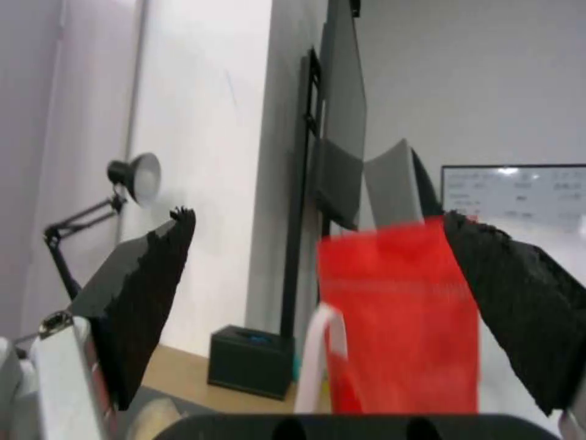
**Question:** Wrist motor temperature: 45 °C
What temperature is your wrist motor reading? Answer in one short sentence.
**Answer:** My wrist motor is reading 45 °C.

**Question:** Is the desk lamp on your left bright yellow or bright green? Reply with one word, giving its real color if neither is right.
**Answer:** Black

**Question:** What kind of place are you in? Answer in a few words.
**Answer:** An indoor room, like an office or lab

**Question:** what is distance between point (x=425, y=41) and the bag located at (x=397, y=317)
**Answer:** 308.0 cm.

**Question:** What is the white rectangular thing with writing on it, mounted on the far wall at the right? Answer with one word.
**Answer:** Whiteboard

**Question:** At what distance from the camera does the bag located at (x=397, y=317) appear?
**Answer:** 14.2 cm.

